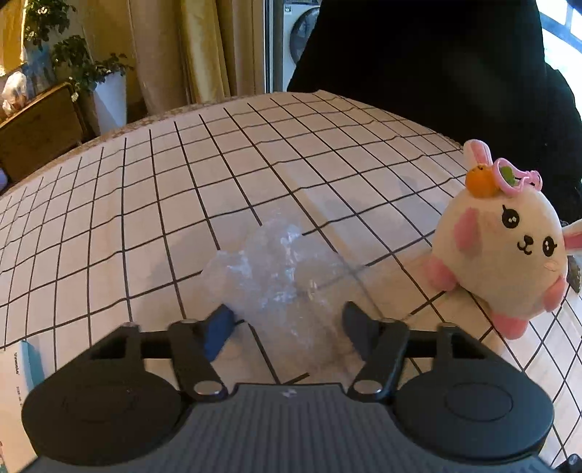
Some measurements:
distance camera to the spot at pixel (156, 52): 1032 mm
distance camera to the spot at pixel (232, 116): 345 mm
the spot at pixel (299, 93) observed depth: 405 mm
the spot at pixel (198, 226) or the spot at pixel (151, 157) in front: the spot at pixel (198, 226)
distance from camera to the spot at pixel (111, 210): 224 mm
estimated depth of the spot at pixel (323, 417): 50 mm
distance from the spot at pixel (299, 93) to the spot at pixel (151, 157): 262 mm
